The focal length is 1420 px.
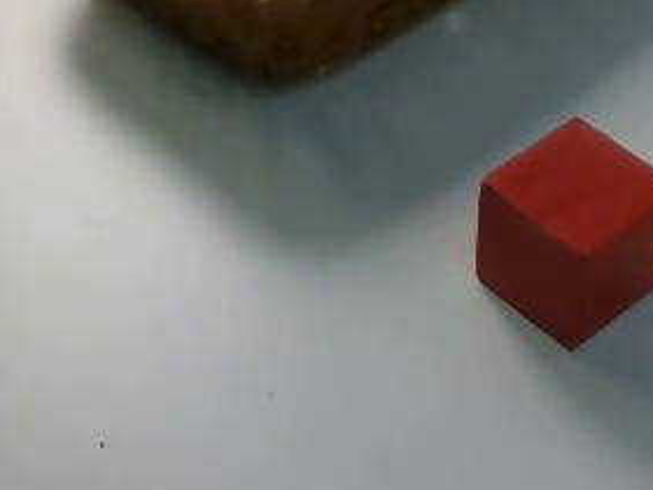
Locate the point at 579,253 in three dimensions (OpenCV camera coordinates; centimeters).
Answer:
(8.2, 0.3, 45.9)

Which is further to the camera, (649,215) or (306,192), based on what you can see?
(306,192)

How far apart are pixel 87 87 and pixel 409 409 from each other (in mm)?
219

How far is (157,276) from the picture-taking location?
0.528m

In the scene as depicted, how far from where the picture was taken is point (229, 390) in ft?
1.606

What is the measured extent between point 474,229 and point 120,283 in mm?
135

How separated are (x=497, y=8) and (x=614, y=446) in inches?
9.46

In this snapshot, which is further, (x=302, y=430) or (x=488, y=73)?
(x=488, y=73)

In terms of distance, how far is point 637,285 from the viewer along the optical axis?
1.641 ft

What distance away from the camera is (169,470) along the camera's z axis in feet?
1.533

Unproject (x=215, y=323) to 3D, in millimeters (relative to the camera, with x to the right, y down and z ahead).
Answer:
(-40, 28, 511)

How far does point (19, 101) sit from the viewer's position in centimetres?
60.2

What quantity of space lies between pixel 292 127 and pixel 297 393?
13.9 centimetres

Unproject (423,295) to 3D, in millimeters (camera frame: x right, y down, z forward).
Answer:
(35, 18, 516)

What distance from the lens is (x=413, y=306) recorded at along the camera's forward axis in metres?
0.513

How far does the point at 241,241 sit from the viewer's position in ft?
1.768

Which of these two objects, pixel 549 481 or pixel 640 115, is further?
pixel 640 115

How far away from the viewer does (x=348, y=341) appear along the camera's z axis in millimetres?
502

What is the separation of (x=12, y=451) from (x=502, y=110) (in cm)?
24.3

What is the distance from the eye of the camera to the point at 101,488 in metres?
0.463

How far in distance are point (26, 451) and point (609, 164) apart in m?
0.219
